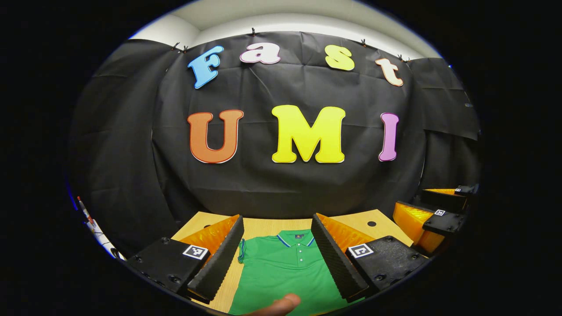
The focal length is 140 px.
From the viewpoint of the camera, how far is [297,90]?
600mm

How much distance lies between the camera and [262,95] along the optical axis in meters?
0.612

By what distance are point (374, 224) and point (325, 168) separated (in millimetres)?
432

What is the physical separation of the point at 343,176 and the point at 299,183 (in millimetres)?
219

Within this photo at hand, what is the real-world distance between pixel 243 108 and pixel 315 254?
790mm

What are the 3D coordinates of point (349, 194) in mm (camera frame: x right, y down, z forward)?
(359, 191, 647)

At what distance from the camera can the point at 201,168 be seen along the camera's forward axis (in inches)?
25.35

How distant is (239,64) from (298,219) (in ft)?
3.383

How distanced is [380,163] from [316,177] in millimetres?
363

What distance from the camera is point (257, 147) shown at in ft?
2.078

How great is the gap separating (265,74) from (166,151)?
2.324 ft

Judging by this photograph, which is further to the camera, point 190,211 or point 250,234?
point 190,211

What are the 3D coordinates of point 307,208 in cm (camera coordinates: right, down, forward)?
(13.6, 27.2, 67.0)

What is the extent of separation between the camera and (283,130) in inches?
24.26

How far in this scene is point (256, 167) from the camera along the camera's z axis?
0.638m

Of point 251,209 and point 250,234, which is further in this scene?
point 251,209

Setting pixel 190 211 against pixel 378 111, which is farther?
pixel 190 211

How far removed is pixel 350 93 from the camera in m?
0.597

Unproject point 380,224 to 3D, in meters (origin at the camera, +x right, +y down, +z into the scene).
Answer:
(0.513, 0.368, 0.519)

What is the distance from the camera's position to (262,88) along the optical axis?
60.8 cm

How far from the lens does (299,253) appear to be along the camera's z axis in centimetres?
42.4
